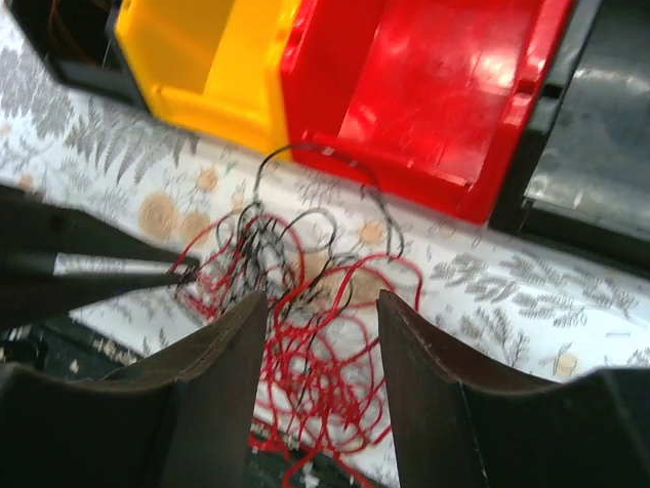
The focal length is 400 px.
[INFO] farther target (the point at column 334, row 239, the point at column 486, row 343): The point at column 334, row 239.
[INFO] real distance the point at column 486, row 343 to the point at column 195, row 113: 9 inches.
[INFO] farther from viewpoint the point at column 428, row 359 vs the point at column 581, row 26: The point at column 581, row 26.
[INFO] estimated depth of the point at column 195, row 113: 11 inches.
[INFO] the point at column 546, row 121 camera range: 6 inches.
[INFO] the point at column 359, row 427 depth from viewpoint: 10 inches.
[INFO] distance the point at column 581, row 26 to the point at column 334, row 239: 7 inches.
